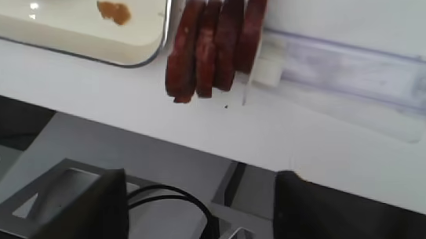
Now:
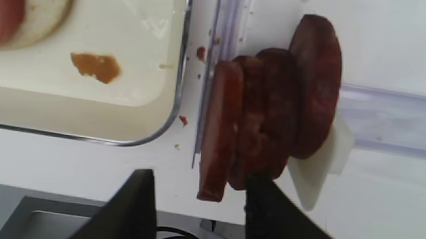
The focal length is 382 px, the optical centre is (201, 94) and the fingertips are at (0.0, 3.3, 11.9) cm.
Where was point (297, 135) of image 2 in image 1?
[236, 46]
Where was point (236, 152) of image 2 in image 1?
[193, 57]
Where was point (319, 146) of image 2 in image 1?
[253, 59]
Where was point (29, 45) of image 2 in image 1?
out of view
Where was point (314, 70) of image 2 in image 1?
[249, 0]
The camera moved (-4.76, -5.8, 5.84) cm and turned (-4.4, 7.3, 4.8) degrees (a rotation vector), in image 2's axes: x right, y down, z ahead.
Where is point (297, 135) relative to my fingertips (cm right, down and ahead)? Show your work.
Match in image 1: (236, 46)
Lens distortion: small
With the camera's turn undone = (236, 46) rotated by (4.4, -7.3, -4.8) degrees = (182, 15)
Parallax in y = 15 − 135 = -120 px
Pixels from centre = 15 − 94 = -79 px
Depth = (focal length × move down − pixels from centre × move ahead) / parallax = (382 × (-5.8) − (-79) × 5.84) / (-120) = (-2215.6 − (-461.36)) / (-120) = -1754.24 / (-120) = 14.6 cm
Right of the camera = (x − centre x) × depth / focal length = (297 − 201) × 14.6 / 382 = 3.7 cm
Down from the camera = (y − centre y) × depth / focal length = (135 − 94) × 14.6 / 382 = 1.6 cm
Offset = (right, down, depth) − fingertips = (3.7, 1.6, 14.6) − (0.0, 3.3, 11.9) = (3.7, -1.7, 2.7) cm
Between the fingers? no
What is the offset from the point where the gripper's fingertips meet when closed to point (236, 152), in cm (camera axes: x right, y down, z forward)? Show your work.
Match in image 1: (193, 57)
Lens distortion: small
With the camera's turn undone = (193, 57) rotated by (4.4, -7.3, -4.8) degrees = (139, 29)
Parallax in y = 29 − 152 = -123 px
Pixels from centre = 29 − 94 = -65 px
Depth = (focal length × move down − pixels from centre × move ahead) / parallax = (382 × (-5.8) − (-65) × 5.84) / (-123) = (-2215.6 − (-379.6)) / (-123) = -1836 / (-123) = 14.9 cm
Right of the camera = (x − centre x) × depth / focal length = (236 − 201) × 14.9 / 382 = 1.4 cm
Down from the camera = (y − centre y) × depth / focal length = (152 − 94) × 14.9 / 382 = 2.3 cm
Offset = (right, down, depth) − fingertips = (1.4, 2.3, 14.9) − (0.0, 3.3, 11.9) = (1.4, -1.0, 3.0) cm
Between the fingers? no
